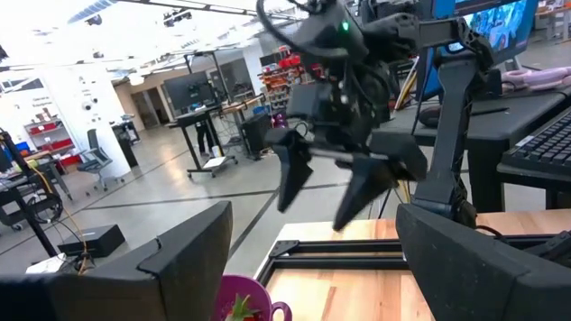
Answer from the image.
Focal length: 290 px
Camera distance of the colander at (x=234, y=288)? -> about 0.34 metres
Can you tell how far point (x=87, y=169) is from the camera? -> about 4.80 metres
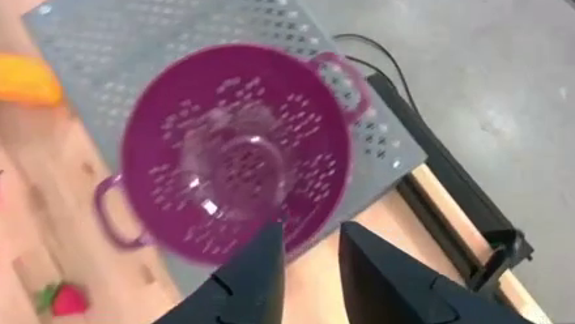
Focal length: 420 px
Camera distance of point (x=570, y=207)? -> about 1.30 metres
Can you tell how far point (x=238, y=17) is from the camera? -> about 0.38 metres
